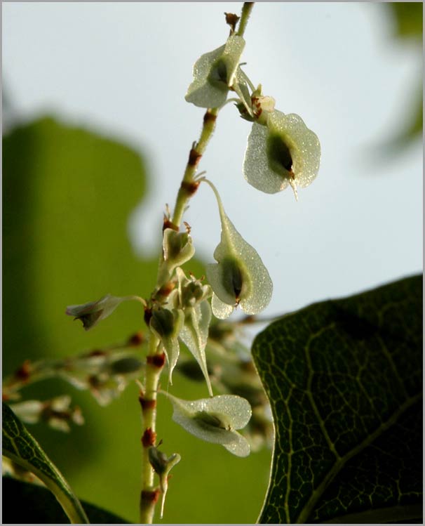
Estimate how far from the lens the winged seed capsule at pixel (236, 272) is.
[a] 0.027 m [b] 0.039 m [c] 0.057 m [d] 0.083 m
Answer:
d
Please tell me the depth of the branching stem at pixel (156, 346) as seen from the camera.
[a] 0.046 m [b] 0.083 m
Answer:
b
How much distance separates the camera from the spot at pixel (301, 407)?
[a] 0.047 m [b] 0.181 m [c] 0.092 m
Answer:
c
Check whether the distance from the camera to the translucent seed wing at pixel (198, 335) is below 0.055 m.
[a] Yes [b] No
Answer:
b
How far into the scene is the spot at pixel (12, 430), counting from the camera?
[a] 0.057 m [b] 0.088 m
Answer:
b
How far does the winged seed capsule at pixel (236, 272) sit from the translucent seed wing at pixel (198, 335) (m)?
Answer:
0.005 m.
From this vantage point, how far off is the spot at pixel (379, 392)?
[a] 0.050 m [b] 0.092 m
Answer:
b
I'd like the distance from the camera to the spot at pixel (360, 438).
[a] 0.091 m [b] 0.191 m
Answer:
a
